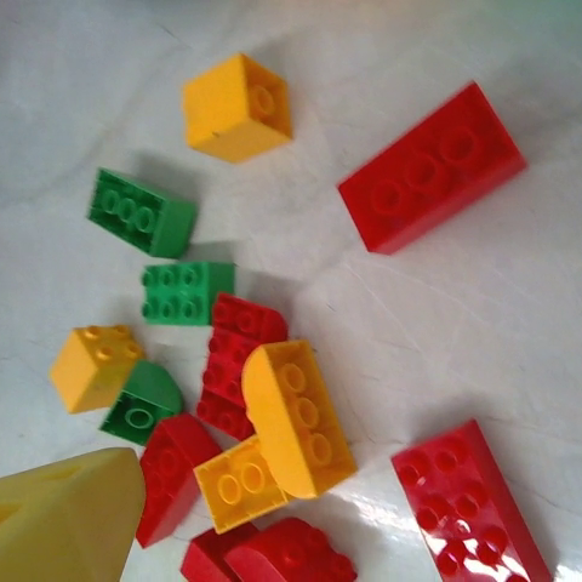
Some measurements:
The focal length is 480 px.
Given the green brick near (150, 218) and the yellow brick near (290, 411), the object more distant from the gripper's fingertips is the green brick.
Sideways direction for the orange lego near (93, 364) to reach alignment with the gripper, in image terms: right.
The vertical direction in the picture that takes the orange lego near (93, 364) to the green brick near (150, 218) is up.
